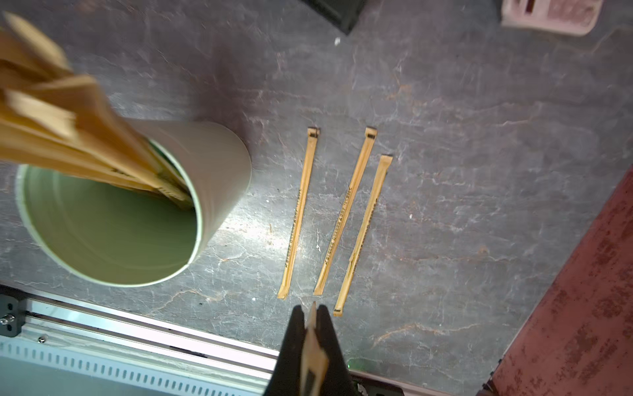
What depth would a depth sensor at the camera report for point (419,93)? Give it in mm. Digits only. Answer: 280
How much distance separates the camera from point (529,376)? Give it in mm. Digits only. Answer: 412
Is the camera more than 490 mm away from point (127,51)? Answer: no
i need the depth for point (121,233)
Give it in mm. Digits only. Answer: 179
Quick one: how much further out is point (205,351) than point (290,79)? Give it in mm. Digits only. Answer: 94
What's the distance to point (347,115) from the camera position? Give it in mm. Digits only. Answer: 281
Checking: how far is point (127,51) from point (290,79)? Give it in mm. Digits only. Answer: 185
